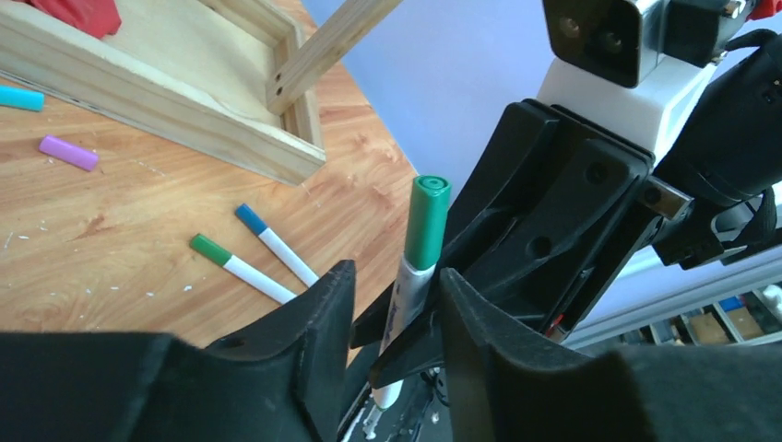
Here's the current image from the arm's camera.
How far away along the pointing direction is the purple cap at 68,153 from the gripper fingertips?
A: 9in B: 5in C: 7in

B

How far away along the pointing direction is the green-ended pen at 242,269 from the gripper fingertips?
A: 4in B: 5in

A

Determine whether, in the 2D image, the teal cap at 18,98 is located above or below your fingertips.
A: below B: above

B

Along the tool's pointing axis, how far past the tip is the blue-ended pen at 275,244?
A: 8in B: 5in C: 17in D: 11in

B

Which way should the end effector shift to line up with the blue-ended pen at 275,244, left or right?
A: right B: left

B

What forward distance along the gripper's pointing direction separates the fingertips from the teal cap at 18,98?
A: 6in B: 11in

A

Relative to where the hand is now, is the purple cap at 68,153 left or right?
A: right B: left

B

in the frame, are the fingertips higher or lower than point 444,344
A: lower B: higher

B

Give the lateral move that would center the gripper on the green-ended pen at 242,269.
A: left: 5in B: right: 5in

A

